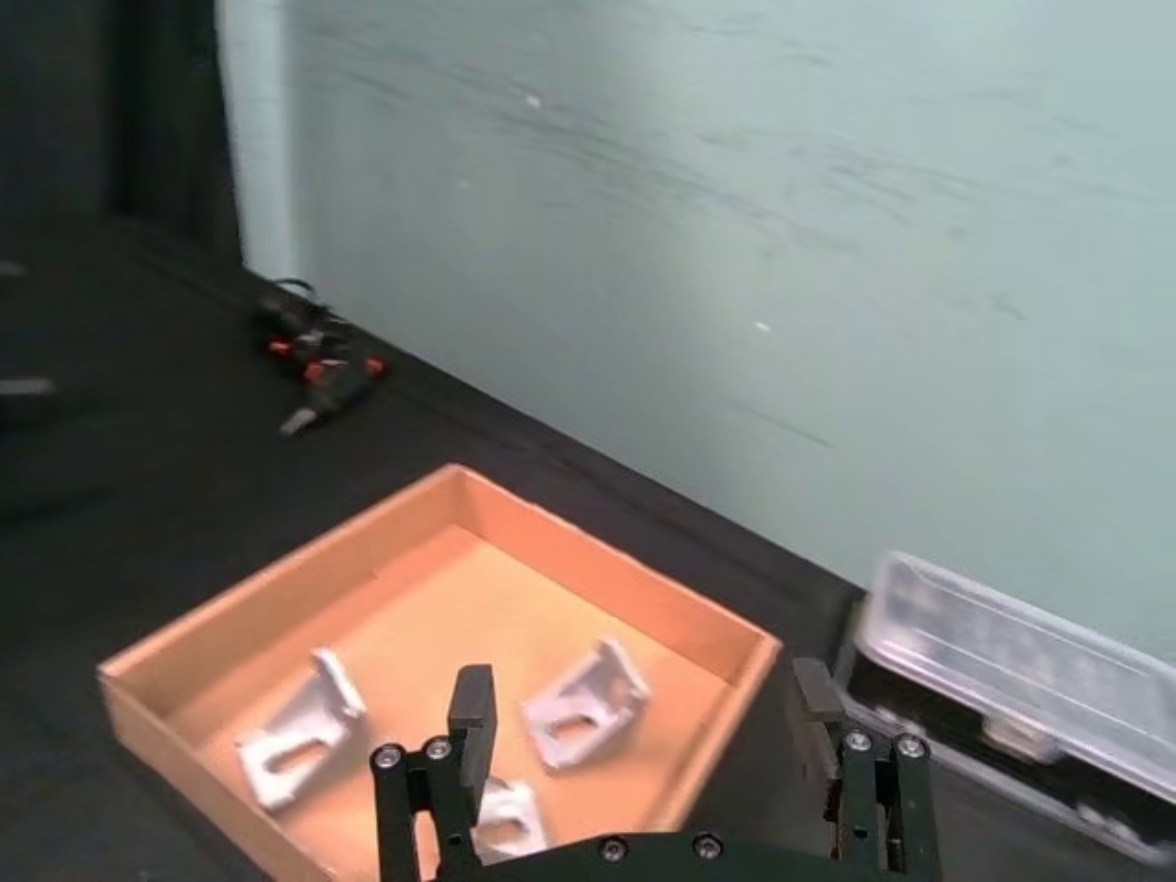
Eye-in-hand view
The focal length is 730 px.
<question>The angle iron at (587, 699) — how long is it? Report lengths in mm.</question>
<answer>55 mm.</answer>
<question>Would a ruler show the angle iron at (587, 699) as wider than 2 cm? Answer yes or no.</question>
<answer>Yes.</answer>
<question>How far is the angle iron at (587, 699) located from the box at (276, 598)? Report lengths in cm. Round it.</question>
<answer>15 cm.</answer>
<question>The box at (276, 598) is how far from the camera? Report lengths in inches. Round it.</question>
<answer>13 in.</answer>
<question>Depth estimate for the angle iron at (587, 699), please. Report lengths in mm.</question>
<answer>327 mm.</answer>
